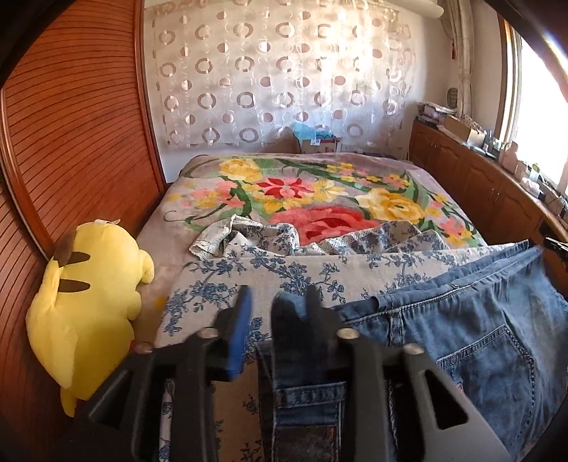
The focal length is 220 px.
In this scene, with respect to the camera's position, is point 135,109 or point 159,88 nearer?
point 135,109

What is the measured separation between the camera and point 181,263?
480mm

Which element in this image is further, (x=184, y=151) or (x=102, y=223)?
(x=184, y=151)

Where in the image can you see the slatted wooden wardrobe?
(71, 124)

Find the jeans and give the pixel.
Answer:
(462,331)

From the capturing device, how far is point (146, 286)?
0.416m

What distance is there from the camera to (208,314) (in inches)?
7.19

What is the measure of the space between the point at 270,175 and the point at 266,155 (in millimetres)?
224

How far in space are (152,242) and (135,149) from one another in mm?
429

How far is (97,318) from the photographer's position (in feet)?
0.870

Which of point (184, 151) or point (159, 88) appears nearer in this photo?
point (159, 88)

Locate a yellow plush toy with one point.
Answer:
(85, 295)

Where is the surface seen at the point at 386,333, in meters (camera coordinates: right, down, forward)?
(0.070, 0.061, 0.119)

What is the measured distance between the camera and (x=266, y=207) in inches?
30.20

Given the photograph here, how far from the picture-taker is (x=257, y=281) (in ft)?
0.706

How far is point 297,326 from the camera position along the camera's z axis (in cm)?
11.7

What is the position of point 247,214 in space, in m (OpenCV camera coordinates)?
(-0.100, -0.082, 0.713)

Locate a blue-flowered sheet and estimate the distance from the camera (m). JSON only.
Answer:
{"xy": [284, 267], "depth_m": 0.229}

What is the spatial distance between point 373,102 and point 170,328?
6.511ft

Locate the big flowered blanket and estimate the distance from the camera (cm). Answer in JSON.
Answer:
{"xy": [320, 199], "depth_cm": 81.7}

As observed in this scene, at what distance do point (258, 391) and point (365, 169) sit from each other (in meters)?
1.131

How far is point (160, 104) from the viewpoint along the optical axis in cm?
134.1
